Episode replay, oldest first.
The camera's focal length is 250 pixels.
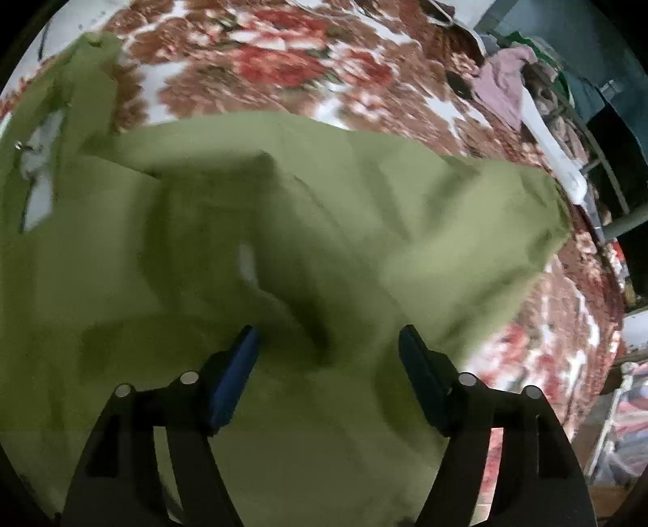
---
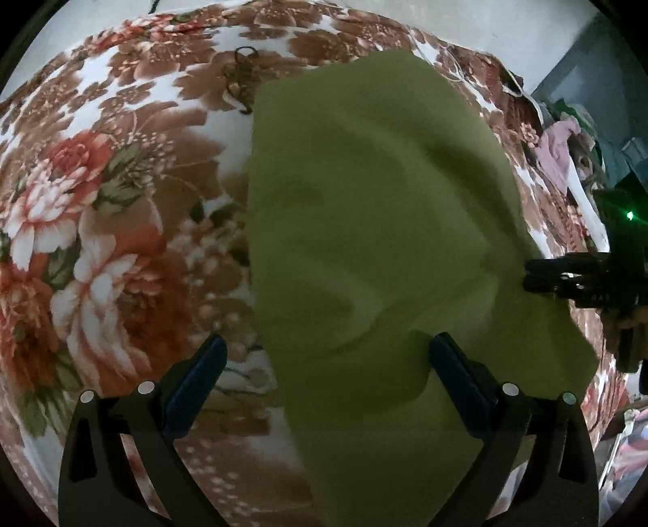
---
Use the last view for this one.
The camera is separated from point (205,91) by 8.8 in.
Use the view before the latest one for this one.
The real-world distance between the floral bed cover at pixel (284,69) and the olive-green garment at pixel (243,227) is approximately 10.4 in.
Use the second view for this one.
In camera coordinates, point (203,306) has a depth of 5.8 in.
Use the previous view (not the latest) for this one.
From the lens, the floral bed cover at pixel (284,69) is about 10.3 in away.
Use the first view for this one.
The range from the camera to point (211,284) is 6.3 in.
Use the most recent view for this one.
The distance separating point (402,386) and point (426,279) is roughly 2.4 in.
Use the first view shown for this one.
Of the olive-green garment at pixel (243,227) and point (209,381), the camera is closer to point (209,381).
